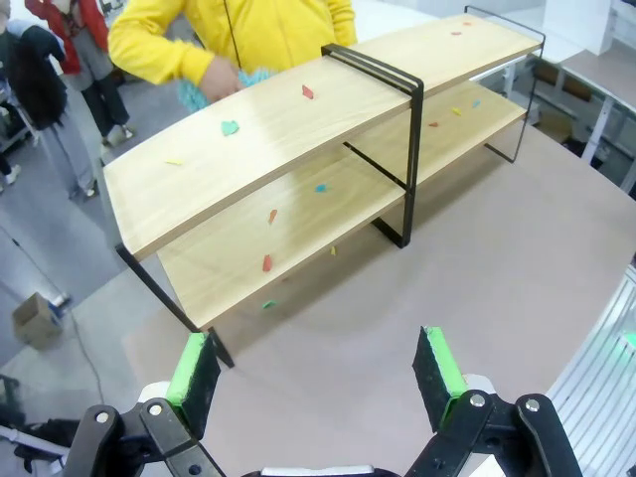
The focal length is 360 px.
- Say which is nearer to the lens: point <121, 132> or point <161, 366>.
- Point <161, 366>.
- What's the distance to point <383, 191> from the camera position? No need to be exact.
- Around 22 in.
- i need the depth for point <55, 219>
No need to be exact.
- Around 73 in.
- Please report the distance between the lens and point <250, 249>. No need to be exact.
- Around 21 in.
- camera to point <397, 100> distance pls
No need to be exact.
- Around 18 in.
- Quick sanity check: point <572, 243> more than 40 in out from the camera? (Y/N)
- N.
